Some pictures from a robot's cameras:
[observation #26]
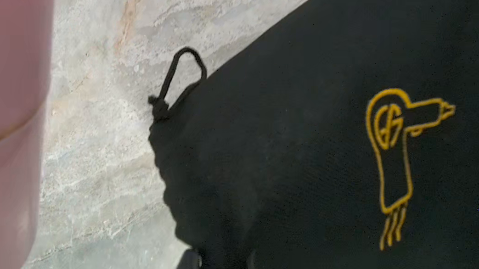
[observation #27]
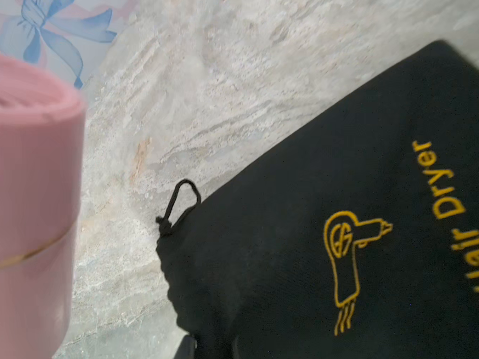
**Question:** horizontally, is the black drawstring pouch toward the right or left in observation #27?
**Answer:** Right.

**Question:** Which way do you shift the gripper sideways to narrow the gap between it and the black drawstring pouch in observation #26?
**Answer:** Right.

